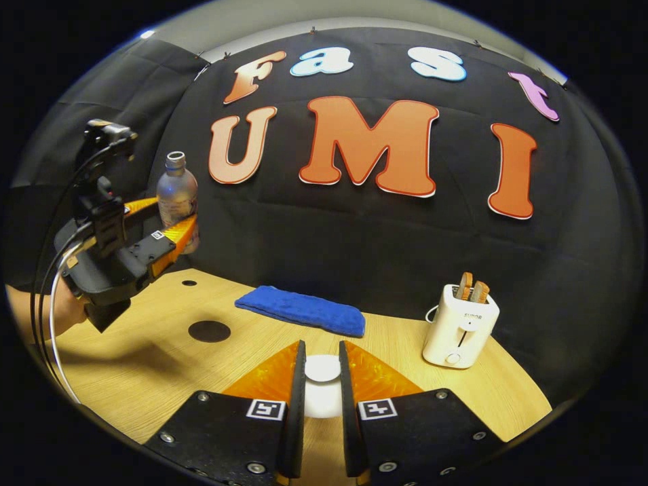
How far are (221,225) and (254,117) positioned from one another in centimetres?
50.2

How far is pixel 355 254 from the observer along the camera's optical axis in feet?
2.031

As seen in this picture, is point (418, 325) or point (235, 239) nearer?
point (418, 325)

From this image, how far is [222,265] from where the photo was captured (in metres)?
0.805

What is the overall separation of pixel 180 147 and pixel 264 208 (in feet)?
2.302

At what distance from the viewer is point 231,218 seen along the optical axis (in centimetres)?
75.8

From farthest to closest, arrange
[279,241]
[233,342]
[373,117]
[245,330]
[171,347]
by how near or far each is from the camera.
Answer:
[279,241] > [373,117] > [245,330] > [233,342] > [171,347]

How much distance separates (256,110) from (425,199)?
707 millimetres

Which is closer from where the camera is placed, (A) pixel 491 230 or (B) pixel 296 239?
(A) pixel 491 230

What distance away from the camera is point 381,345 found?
0.457m

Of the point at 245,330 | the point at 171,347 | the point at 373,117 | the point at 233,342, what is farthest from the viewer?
the point at 373,117

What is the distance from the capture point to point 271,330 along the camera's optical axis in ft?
1.568

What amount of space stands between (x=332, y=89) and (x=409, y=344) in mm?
893

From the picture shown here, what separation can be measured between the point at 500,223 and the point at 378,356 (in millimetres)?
495

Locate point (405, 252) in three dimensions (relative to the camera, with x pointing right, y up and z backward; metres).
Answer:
(0.224, -0.030, -0.568)

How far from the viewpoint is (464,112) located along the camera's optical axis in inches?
16.33

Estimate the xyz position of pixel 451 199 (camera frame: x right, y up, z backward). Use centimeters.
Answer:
(33.4, 13.2, -49.1)

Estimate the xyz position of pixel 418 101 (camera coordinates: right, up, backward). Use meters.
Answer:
(0.279, 0.470, -0.462)

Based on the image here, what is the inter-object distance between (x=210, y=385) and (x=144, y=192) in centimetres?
113.6

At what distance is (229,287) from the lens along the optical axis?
725 mm

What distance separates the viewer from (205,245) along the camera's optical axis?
2.724 ft

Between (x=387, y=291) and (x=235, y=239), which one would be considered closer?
(x=387, y=291)

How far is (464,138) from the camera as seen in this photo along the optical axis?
17.18 inches
